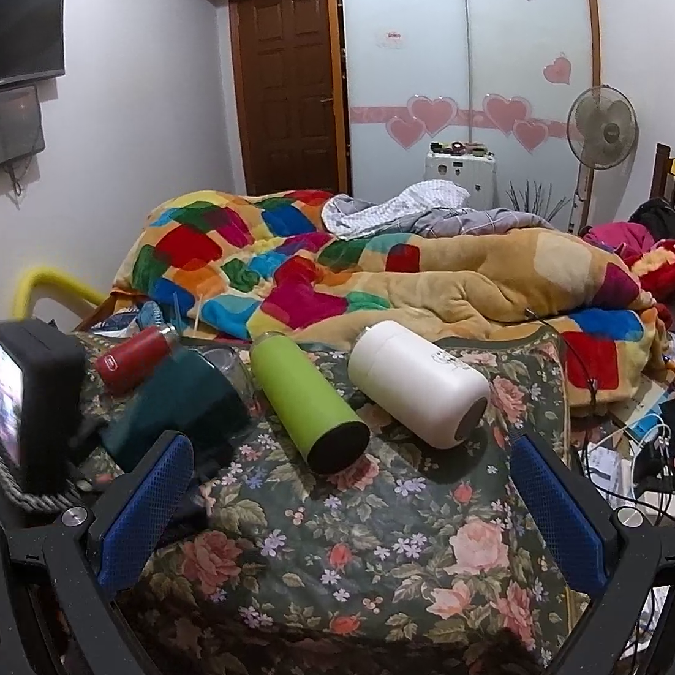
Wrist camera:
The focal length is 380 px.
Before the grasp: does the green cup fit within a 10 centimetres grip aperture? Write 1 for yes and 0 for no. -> 1
